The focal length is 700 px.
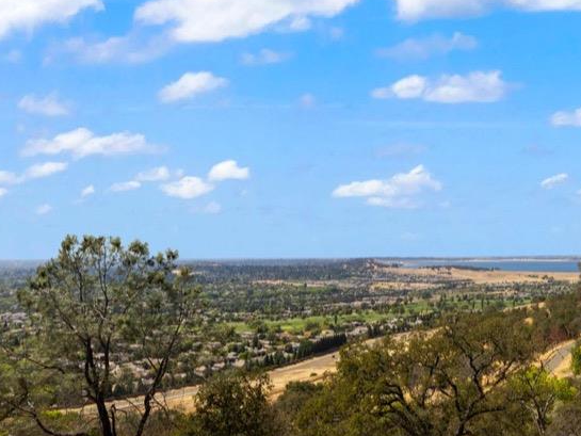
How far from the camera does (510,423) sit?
29878mm

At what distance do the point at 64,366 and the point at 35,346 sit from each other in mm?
963

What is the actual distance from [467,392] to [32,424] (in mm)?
17451

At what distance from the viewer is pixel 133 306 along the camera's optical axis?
21346 millimetres

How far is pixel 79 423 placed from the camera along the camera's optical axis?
2840cm

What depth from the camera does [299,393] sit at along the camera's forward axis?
3926 centimetres

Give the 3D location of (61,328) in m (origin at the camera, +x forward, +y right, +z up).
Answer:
(21.08, -6.29, -3.24)

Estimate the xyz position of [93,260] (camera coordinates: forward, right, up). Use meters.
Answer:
(21.29, -5.46, -1.32)

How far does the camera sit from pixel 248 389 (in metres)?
31.1

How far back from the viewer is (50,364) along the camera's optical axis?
2098 centimetres

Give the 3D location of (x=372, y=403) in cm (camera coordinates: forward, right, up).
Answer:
(2635, 327, -717)

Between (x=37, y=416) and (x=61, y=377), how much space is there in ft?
4.63

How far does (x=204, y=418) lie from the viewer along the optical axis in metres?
30.5

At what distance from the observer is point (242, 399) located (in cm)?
3063

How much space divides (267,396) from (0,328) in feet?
49.4

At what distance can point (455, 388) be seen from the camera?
2683 cm

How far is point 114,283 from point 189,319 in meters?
2.51
